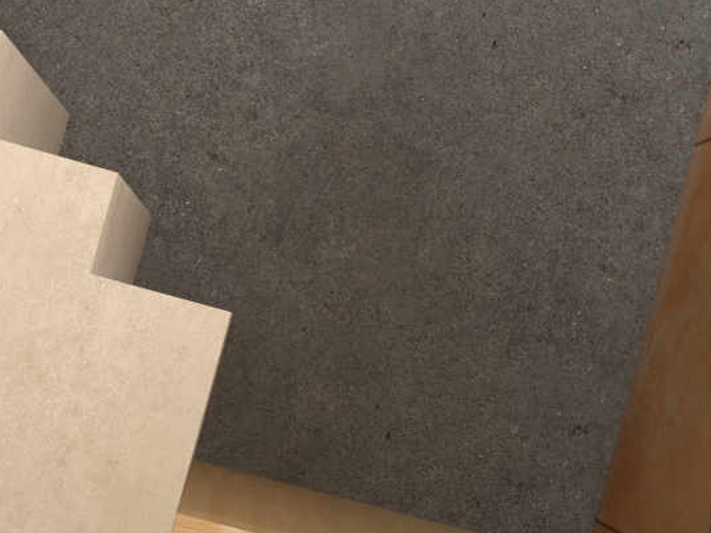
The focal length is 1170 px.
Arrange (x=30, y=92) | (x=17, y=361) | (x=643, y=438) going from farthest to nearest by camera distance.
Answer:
(x=643, y=438) > (x=30, y=92) > (x=17, y=361)

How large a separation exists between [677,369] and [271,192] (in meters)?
1.04

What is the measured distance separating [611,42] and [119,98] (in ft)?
4.00

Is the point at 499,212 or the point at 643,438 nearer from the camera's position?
the point at 643,438

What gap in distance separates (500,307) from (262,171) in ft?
2.21

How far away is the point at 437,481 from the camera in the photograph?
9.35 ft

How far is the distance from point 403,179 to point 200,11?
0.63m

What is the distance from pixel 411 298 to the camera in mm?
2865

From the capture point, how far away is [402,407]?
9.35 feet

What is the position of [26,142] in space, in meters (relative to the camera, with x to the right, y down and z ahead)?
(-0.68, -0.25, 2.43)

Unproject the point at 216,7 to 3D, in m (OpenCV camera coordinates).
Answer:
(-0.34, -0.62, 2.85)

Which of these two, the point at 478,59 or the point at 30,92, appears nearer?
the point at 30,92

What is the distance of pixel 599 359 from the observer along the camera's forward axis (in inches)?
114

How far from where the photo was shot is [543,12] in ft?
9.62

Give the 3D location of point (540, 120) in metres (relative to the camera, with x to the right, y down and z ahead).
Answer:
(0.46, -0.36, 2.92)

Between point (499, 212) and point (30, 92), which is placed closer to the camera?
point (30, 92)

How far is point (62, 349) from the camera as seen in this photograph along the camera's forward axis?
1994mm

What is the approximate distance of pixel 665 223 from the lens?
116 inches

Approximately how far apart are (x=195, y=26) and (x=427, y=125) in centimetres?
61

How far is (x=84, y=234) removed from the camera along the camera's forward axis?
201 cm

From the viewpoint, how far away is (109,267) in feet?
7.42

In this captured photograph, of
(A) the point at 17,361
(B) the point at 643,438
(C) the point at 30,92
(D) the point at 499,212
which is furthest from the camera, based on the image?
(D) the point at 499,212

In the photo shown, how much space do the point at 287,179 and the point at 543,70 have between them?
0.69m
